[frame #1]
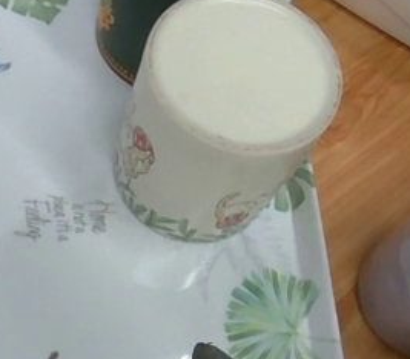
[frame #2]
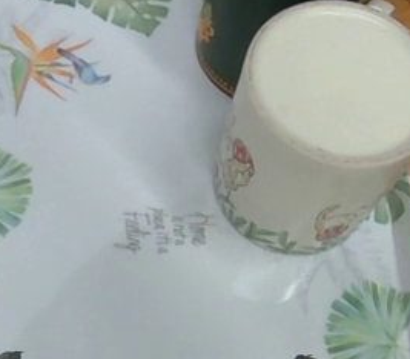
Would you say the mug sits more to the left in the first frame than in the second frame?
yes
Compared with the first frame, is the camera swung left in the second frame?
yes
